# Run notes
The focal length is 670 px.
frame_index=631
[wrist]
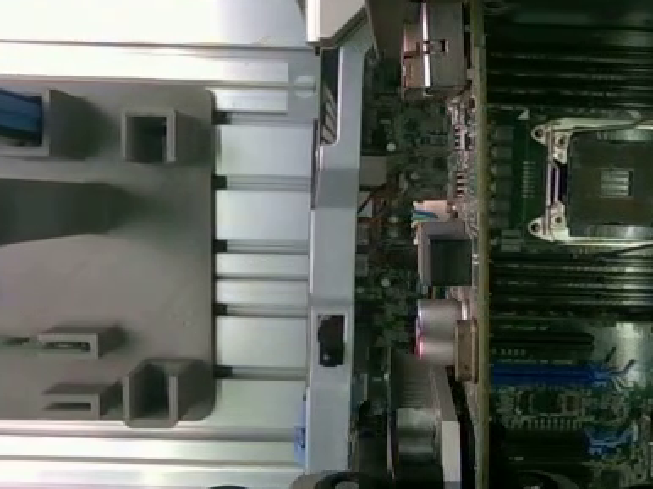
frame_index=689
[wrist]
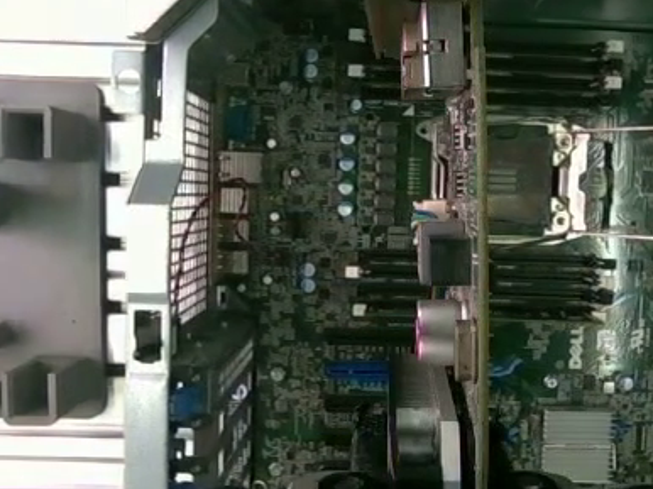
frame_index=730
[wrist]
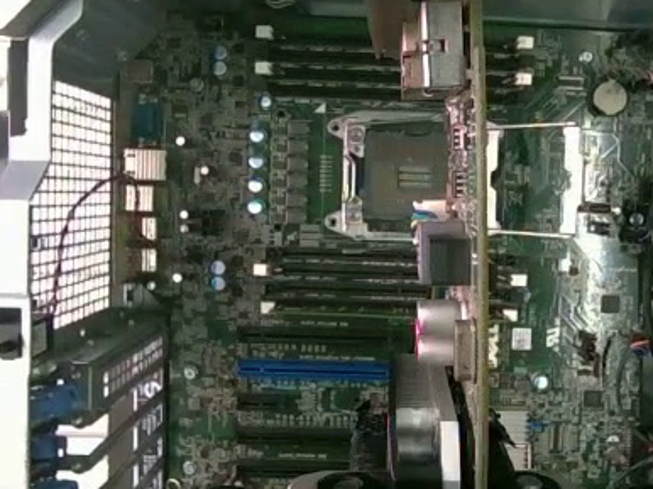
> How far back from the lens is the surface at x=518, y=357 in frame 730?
Depth: 39.0 centimetres.
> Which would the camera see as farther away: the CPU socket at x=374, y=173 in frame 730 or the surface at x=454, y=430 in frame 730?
The CPU socket at x=374, y=173 in frame 730 is the farther one.
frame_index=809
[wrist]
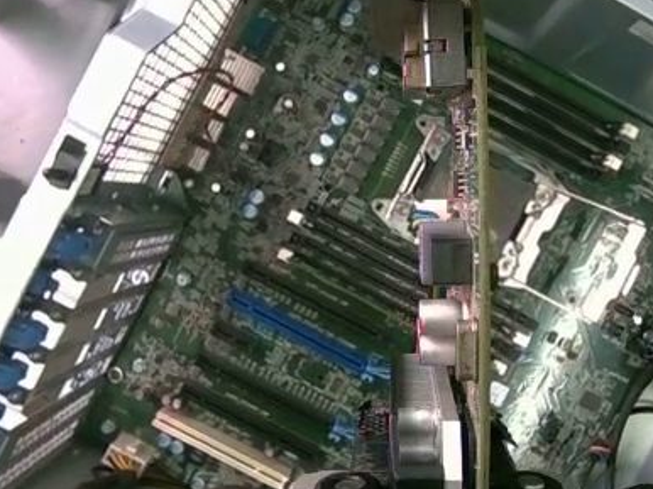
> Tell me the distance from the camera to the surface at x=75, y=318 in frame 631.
It's 42.9 centimetres away.
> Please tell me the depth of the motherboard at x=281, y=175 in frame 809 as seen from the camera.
I'd say 39.7 centimetres.
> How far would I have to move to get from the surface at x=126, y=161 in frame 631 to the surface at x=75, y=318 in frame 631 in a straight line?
approx 10.2 centimetres
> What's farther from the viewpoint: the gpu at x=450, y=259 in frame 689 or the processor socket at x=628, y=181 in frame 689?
the processor socket
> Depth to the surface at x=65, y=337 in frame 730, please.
It's about 32.0 centimetres away.
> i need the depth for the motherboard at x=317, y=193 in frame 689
That's 39.6 centimetres.
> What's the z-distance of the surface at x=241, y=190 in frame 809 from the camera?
It's about 40.0 centimetres away.
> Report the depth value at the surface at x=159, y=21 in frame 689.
About 25.2 centimetres from the camera.
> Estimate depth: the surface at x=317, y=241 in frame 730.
I'd estimate 39.6 centimetres.
